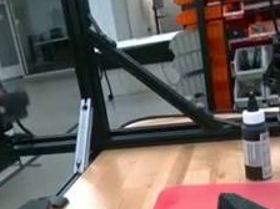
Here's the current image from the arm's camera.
Can you estimate how far point (30,75) is from point (22,132) in m? Digits only. 3.17
Can you estimate how far point (207,44) is from point (211,40) in m? Digits only. 0.03
Can you estimate how far point (257,39) is from point (138,156) in m? Digits only. 1.52
Need depth of point (211,40) from the camera. Use m. Digits only. 2.13
Identify whichever of point (207,44) and point (138,156) lies farther from the camera. point (207,44)
Am I right that point (231,119) is closer to the camera than point (30,75), or not? Return a boolean. true
